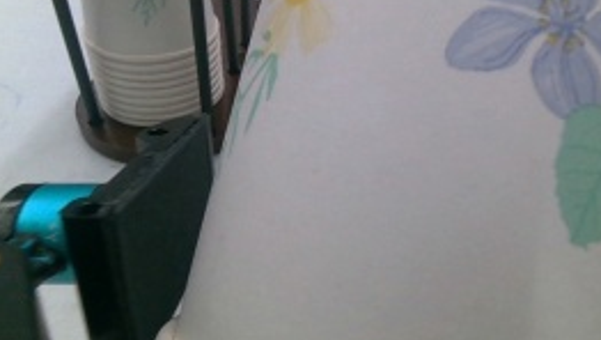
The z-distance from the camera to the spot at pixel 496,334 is 0.046 m.
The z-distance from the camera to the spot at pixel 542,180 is 0.046 m.
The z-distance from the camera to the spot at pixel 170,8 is 0.253 m.
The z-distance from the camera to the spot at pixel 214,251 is 0.059 m.
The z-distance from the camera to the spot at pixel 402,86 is 0.057 m.
